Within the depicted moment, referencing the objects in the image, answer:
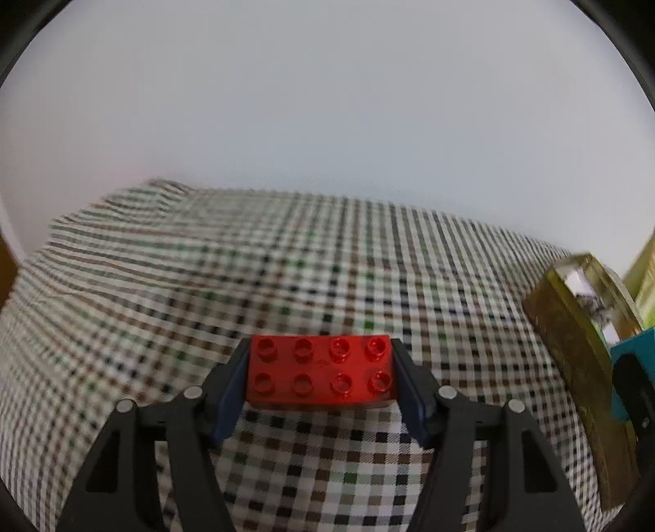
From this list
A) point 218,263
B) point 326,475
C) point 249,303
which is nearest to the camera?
point 326,475

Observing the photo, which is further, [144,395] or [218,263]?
[218,263]

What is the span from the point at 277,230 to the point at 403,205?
0.575 feet

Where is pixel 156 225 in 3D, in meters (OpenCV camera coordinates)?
(-0.196, -0.062, 0.248)

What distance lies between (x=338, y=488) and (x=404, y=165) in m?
0.332

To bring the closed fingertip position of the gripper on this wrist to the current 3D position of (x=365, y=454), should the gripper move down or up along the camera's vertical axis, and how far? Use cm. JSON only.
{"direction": "down", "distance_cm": 6.8}

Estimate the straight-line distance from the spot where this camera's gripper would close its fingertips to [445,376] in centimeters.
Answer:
9.8

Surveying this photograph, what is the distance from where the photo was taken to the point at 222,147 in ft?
0.941

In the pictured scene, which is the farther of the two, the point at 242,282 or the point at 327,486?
the point at 242,282

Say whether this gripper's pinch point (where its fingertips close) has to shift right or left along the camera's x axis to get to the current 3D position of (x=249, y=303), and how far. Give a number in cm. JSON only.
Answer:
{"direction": "left", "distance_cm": 5.5}

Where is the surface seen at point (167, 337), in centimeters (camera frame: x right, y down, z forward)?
(-11.5, 4.4, 15.8)

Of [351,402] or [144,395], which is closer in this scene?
[351,402]

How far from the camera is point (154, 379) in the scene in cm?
13.5

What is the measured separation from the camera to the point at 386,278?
0.716ft

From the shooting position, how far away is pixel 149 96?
0.722 ft

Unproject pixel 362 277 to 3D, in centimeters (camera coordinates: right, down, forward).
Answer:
(3.6, 0.0, 21.7)

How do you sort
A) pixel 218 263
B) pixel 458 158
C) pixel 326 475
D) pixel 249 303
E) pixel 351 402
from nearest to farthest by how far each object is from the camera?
pixel 351 402 → pixel 326 475 → pixel 249 303 → pixel 218 263 → pixel 458 158

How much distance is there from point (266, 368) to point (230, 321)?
0.093 m

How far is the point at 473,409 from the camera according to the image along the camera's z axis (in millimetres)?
62

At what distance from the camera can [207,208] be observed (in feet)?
0.911

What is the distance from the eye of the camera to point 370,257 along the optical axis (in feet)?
0.777

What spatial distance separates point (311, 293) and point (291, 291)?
0.017 metres

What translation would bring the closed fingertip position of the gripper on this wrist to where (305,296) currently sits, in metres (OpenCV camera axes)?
(-0.012, -0.020, 0.068)

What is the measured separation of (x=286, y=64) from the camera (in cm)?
20.8

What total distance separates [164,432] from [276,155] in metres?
0.315

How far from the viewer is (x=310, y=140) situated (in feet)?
0.913

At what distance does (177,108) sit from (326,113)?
0.676 ft
